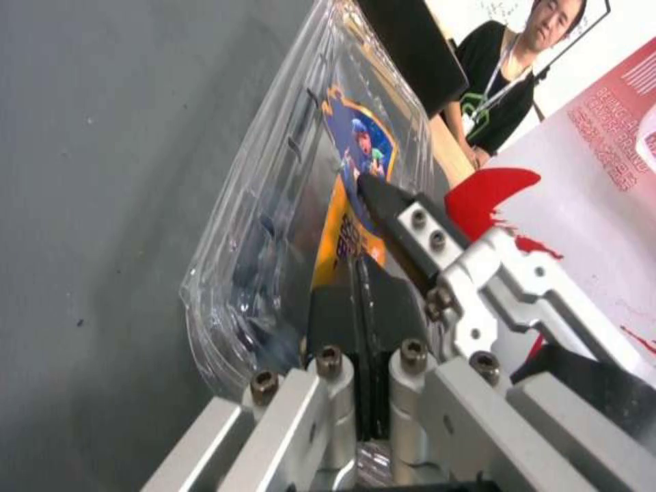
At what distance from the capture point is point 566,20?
1.491m

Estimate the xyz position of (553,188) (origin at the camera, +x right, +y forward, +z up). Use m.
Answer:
(0.211, 0.308, 0.042)

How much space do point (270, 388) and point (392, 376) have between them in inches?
1.35

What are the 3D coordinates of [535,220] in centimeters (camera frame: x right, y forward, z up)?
(19.5, 31.0, 2.1)

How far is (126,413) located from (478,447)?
0.085m

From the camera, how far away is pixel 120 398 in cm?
8.4

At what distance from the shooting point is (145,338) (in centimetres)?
9.4

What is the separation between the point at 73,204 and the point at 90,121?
2.5 centimetres

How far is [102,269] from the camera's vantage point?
9.2 centimetres

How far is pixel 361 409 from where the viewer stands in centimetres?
10.3

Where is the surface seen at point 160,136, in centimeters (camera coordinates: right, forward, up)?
(-6.2, 12.4, 3.2)

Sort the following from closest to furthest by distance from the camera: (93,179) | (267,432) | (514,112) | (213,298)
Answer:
(267,432)
(93,179)
(213,298)
(514,112)

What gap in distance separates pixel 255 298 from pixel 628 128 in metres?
0.329

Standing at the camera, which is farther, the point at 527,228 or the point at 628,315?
the point at 527,228

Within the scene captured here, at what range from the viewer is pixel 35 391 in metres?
0.073

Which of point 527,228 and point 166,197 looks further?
point 527,228

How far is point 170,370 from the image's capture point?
0.314 ft

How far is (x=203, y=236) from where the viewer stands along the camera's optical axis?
12.3cm

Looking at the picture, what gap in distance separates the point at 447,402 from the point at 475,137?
6.617 feet

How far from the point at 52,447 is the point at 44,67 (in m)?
0.083

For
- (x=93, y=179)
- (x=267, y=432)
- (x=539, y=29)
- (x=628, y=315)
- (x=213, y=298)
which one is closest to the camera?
(x=267, y=432)

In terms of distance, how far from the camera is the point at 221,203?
135mm

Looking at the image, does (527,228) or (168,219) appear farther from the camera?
(527,228)
